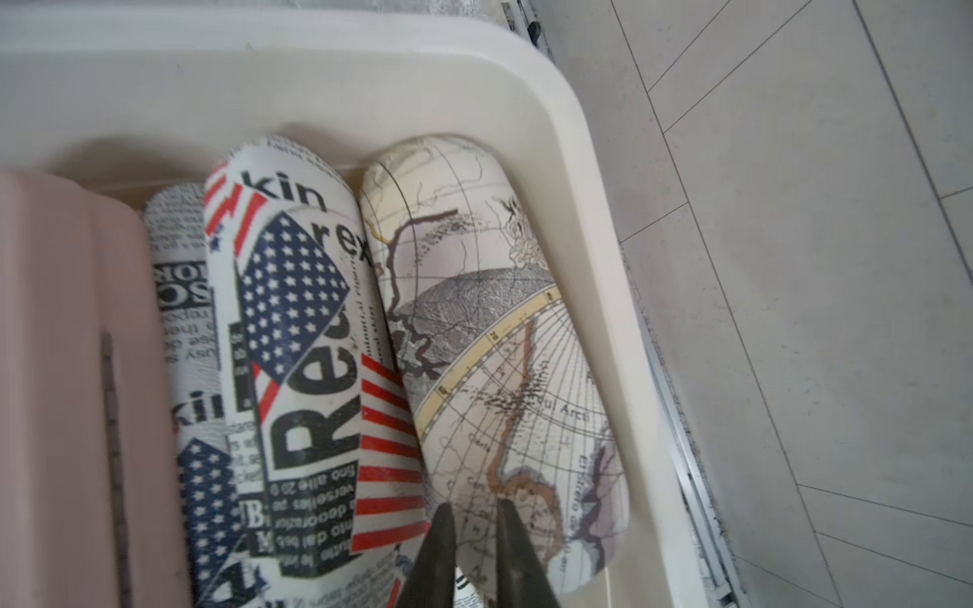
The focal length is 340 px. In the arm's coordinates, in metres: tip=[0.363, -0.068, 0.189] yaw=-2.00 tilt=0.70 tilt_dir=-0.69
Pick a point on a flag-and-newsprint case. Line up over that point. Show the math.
Flag-and-newsprint case: pixel (295, 342)
Spot straight below the gripper: (473, 517)
Error right in the picture ≈ -0.050 m
Error up in the picture ≈ 0.043 m
Picture right, in the arm's axes = (cos(yaw), sin(yaw)) = (cos(-2.00), sin(-2.00)) = (-0.416, -0.909)
Picture up, in the arm's axes = (-sin(yaw), cos(yaw)) = (0.909, -0.416)
Move = error right * picture right + error up * picture up = -0.050 * (-0.416, -0.909) + 0.043 * (0.909, -0.416) = (0.060, 0.028) m
New position = tip + move = (0.363, -0.068) + (0.060, 0.028) = (0.423, -0.040) m
Length of the move = sqrt(0.060^2 + 0.028^2) = 0.066 m
Already lined up (within 0.02 m)? 0.066 >= 0.02, so no
